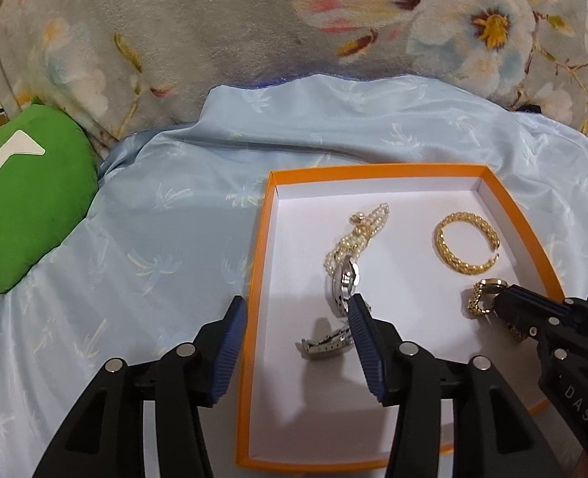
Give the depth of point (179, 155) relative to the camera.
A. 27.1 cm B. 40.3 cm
A
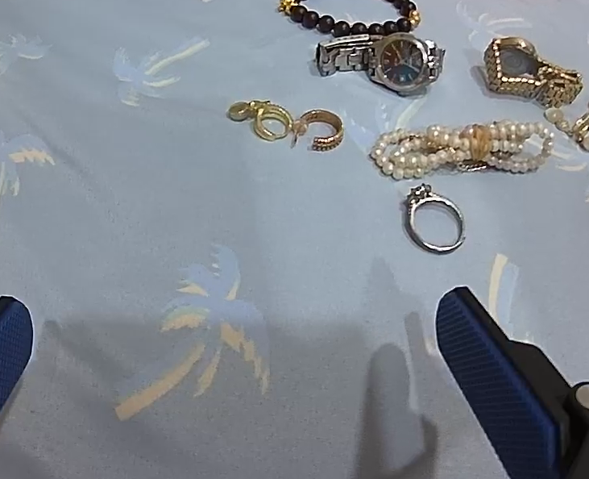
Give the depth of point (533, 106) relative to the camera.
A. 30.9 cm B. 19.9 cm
B
